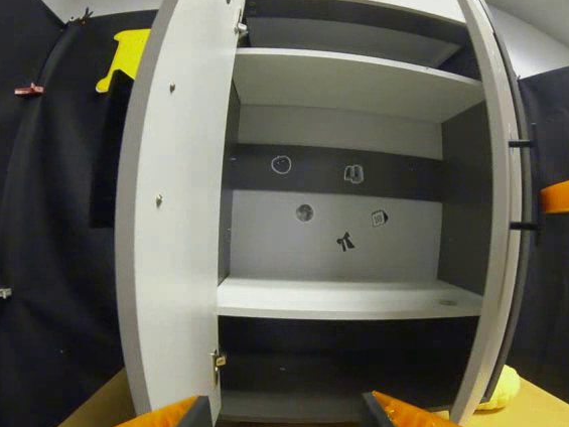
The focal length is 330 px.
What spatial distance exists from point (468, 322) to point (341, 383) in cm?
28.7

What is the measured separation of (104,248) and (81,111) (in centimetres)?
50.6

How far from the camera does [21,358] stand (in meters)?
0.65

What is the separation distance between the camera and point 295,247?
2.343ft

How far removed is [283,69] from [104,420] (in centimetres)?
86.3

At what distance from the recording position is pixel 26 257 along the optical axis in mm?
739

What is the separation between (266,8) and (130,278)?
0.62 m

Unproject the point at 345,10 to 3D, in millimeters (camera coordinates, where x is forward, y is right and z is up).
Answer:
(511, 118, 461)

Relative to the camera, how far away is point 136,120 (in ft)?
0.60

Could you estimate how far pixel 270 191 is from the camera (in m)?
0.72

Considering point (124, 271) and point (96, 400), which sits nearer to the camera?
point (124, 271)

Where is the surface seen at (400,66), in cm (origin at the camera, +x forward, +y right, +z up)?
(49.0, 20.0, 29.9)

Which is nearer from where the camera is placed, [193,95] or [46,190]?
[193,95]

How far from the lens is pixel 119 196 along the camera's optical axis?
178mm

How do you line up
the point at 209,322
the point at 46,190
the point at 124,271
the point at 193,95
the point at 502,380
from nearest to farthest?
the point at 124,271
the point at 193,95
the point at 209,322
the point at 502,380
the point at 46,190

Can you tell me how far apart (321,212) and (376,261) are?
181 millimetres

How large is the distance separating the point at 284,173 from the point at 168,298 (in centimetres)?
52.9

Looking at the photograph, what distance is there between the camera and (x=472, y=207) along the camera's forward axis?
591mm

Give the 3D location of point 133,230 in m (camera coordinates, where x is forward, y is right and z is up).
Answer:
(0.177, -0.090, -0.009)

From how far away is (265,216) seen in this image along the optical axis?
715 mm

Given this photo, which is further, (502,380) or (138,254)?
(502,380)

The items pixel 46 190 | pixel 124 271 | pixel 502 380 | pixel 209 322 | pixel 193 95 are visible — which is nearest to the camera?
pixel 124 271

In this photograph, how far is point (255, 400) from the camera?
0.45 metres
